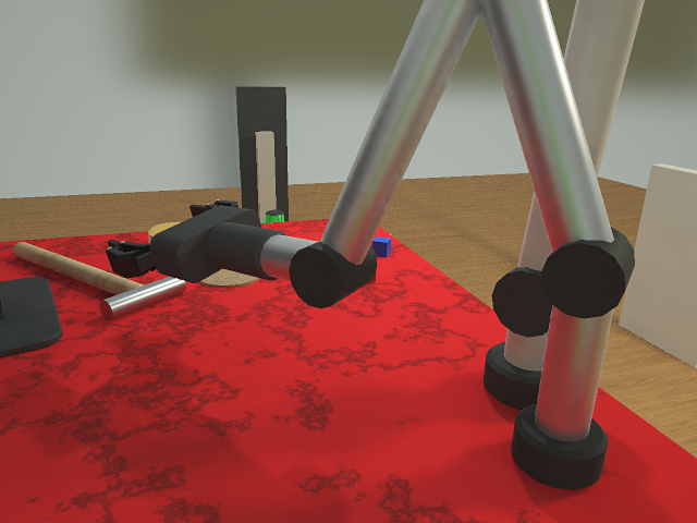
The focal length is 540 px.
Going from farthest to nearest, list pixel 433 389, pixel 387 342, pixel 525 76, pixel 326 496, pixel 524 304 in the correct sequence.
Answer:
pixel 387 342
pixel 433 389
pixel 524 304
pixel 326 496
pixel 525 76

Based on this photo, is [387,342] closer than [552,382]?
No

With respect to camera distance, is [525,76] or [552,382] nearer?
[525,76]

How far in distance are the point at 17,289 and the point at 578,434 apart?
69.3 cm

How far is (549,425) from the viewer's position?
1.324 feet

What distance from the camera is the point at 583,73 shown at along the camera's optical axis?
40.2 cm

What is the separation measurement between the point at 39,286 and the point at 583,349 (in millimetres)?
679

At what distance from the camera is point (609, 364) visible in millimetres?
2168

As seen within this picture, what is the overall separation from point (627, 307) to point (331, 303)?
239.1 cm

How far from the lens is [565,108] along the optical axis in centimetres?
34.4

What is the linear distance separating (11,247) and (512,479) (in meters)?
0.871

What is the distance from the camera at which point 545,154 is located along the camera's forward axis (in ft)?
1.150

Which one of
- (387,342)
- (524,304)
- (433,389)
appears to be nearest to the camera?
(524,304)

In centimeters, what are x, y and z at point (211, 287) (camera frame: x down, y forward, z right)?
(3.6, 75.9, -19.3)

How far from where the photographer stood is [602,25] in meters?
0.387

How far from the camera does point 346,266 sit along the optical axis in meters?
0.426

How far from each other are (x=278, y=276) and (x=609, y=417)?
0.325 m

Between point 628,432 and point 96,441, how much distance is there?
1.486 ft

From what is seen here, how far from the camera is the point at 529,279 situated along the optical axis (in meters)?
0.460

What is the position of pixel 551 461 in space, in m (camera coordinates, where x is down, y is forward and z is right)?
(0.146, 0.394, 0.149)

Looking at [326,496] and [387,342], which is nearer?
[326,496]

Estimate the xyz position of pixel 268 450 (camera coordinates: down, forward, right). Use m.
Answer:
(0.154, 0.438, -0.065)

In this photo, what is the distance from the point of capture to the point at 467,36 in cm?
36.7
